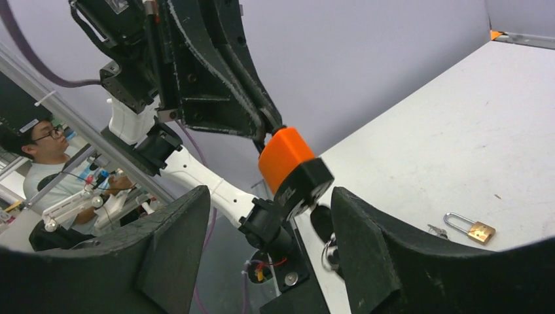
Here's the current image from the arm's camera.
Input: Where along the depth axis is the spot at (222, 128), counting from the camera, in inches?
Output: 8in
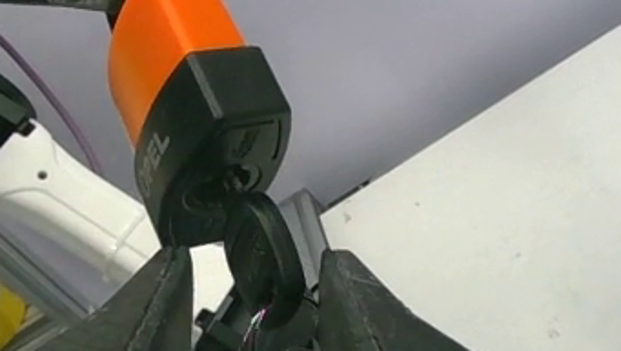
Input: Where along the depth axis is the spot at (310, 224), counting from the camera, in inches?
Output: 32in
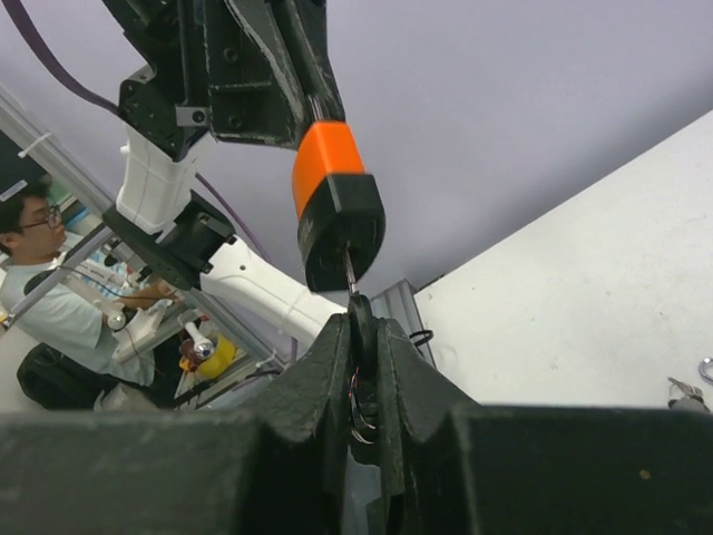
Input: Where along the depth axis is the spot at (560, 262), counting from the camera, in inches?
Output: 27in
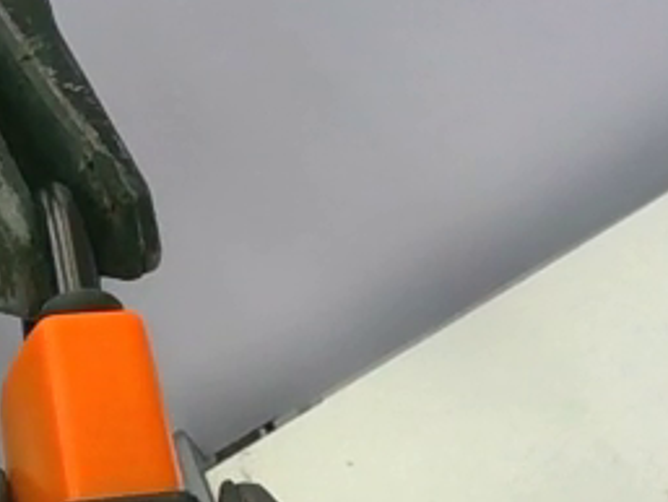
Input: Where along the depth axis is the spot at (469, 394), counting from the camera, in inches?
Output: 30in
